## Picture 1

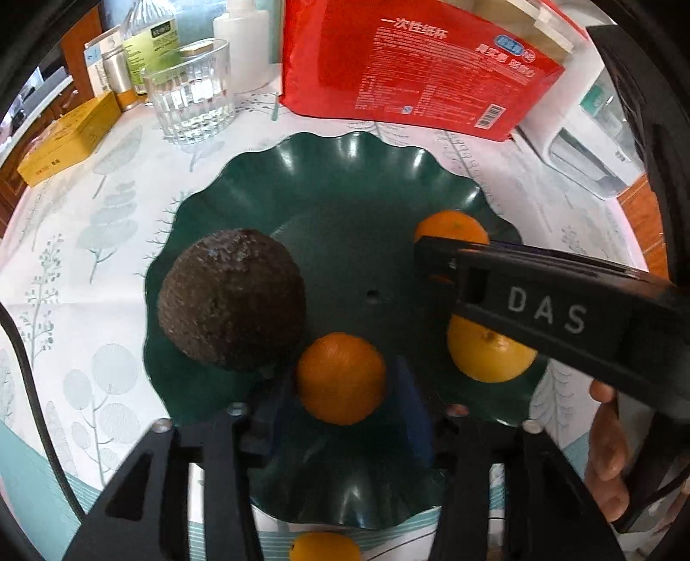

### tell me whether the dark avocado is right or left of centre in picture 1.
Left.

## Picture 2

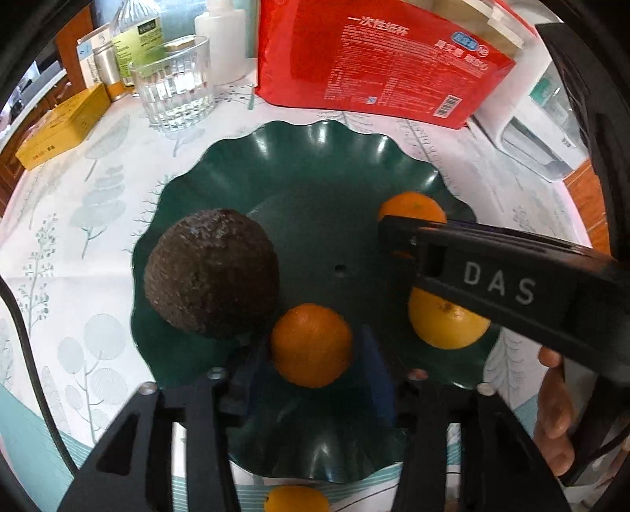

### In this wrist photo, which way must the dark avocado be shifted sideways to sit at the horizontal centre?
Right.

